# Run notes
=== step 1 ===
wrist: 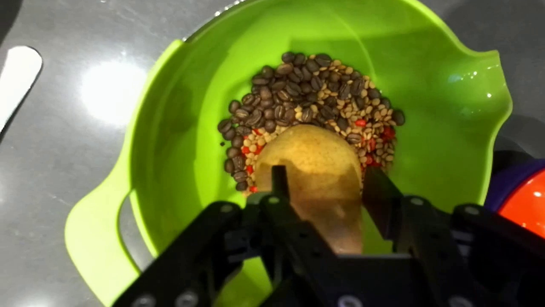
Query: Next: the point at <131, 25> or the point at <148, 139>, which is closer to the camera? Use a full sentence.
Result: Comparing the point at <131, 25> and the point at <148, 139>, the smaller distance from the camera belongs to the point at <148, 139>.
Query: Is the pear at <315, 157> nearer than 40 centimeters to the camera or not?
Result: yes
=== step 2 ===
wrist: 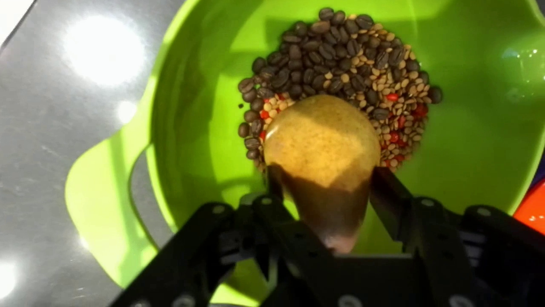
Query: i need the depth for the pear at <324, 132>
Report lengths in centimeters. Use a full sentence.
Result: The scene depth at the pear at <324, 132> is 16.0 centimeters.
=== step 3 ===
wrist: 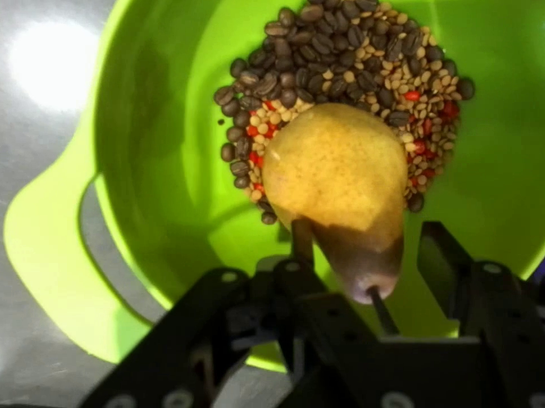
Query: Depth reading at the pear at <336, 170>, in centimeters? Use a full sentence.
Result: From where the picture was taken, the pear at <336, 170> is about 16.9 centimeters away.
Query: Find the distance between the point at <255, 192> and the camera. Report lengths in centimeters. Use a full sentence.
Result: The distance between the camera and the point at <255, 192> comes out to 22.5 centimeters.
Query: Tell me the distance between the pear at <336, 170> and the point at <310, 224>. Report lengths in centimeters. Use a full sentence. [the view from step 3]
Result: The distance from the pear at <336, 170> to the point at <310, 224> is 2.5 centimeters.
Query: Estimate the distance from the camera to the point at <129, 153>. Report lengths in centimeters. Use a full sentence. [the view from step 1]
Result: The range from the camera to the point at <129, 153> is 14.4 centimeters.
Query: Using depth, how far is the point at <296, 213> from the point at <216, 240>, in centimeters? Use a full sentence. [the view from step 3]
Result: The estimated distance from the point at <216, 240> to the point at <296, 213> is 5.8 centimeters.
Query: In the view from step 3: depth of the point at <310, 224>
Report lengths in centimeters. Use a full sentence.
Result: The z-distance from the camera to the point at <310, 224> is 16.6 centimeters.
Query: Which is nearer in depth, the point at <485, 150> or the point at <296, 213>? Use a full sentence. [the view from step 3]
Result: Of the point at <485, 150> and the point at <296, 213>, the one in front from the camera's view is the point at <296, 213>.
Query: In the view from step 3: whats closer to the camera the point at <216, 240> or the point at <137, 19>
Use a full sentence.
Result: From the camera's viewpoint, the closer of the point at <216, 240> and the point at <137, 19> is the point at <137, 19>.
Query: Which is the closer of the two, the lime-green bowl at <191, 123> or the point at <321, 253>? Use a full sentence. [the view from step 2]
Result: For the lime-green bowl at <191, 123> versus the point at <321, 253>, closer to the camera is the point at <321, 253>.
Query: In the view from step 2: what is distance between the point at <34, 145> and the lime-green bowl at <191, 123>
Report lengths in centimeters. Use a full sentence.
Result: Taking depth into account, the point at <34, 145> and the lime-green bowl at <191, 123> are 11.4 centimeters apart.
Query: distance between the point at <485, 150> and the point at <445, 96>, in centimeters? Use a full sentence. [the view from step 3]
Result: The actual distance between the point at <485, 150> and the point at <445, 96> is close to 3.4 centimeters.
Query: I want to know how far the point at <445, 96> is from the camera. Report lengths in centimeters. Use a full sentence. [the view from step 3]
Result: Along the camera's viewing axis, the point at <445, 96> is 20.9 centimeters out.
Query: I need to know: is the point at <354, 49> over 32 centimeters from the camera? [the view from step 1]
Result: no
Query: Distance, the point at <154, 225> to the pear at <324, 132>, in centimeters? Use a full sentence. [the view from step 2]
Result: A string stretched from the point at <154, 225> to the pear at <324, 132> would measure 14.8 centimeters.
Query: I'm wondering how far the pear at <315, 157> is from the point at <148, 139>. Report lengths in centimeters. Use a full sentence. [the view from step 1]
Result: The pear at <315, 157> lies at a distance from the point at <148, 139> of about 9.2 centimeters.
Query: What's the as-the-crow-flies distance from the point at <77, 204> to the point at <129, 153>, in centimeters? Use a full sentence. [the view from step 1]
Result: In the real scene, the point at <77, 204> and the point at <129, 153> are separated by 3.6 centimeters, point to point.
